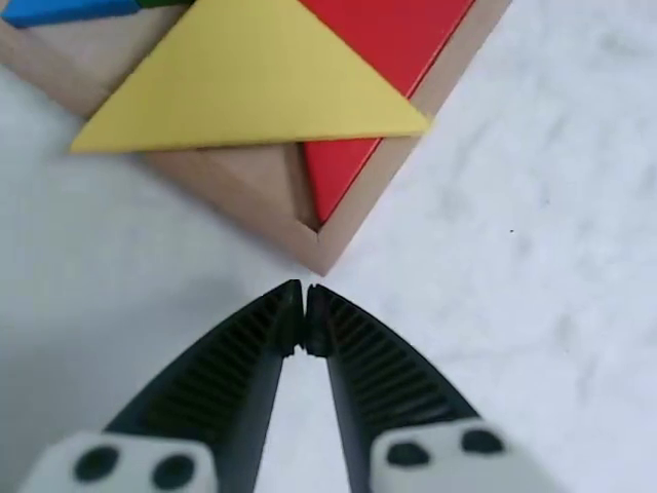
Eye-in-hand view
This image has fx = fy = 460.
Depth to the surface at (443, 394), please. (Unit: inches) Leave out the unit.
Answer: 3.6
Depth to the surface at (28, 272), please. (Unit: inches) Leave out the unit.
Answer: 4.9
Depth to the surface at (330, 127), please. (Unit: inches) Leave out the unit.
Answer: 5.2
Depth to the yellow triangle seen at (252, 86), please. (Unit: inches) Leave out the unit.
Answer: 5.1
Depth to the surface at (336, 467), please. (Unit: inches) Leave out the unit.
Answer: 5.8
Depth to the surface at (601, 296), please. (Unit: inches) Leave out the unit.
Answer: 6.2
